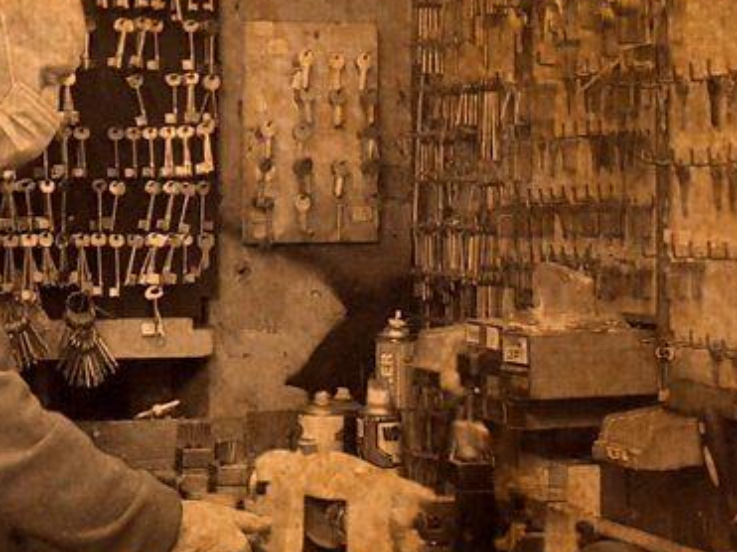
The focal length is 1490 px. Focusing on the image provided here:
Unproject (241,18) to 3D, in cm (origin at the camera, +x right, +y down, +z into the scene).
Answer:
(-25, -50, 287)

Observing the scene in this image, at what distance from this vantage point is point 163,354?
2.86 meters

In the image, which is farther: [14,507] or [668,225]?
[668,225]

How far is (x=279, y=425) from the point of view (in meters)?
2.90

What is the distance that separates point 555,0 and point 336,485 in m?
1.11

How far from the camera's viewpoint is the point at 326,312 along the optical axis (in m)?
2.96

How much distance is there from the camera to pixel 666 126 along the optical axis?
9.68 ft

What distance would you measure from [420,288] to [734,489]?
27.6 inches

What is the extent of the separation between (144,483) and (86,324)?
71 centimetres

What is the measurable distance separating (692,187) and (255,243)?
0.84m

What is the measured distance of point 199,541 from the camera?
7.53 ft

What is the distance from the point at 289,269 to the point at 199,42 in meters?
0.48

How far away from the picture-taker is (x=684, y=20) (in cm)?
292

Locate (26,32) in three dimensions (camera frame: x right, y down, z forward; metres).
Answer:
(-0.54, -0.39, 2.34)

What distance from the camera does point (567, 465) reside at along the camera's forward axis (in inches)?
118

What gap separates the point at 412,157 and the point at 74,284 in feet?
2.36

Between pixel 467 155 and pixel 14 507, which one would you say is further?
pixel 467 155

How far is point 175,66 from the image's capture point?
2.87 metres

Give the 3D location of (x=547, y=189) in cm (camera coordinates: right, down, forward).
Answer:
(37, -18, 315)

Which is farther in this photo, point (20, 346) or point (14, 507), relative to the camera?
point (20, 346)

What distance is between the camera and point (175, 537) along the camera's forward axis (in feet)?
7.34
